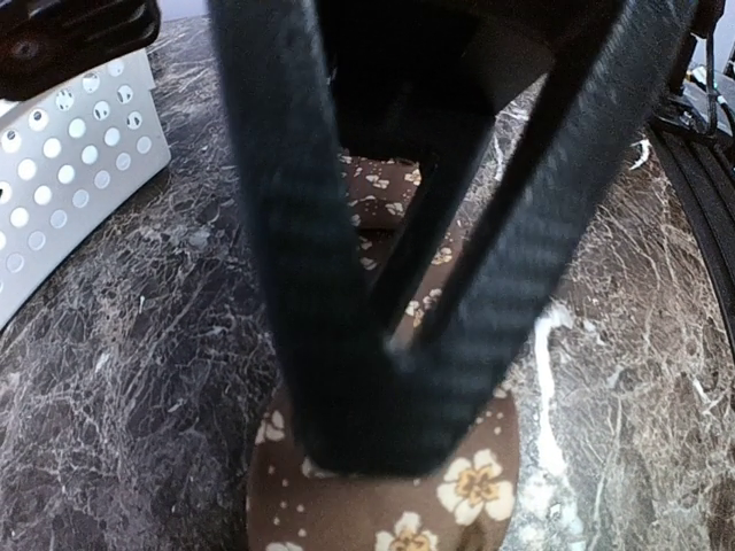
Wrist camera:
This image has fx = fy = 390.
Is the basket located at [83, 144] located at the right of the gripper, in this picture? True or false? false
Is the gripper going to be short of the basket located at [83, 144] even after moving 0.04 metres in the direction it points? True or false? true
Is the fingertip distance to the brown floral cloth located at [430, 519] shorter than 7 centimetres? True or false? true
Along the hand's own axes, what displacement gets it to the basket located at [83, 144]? 0.128 metres left, then 0.085 metres up, then 0.092 metres forward
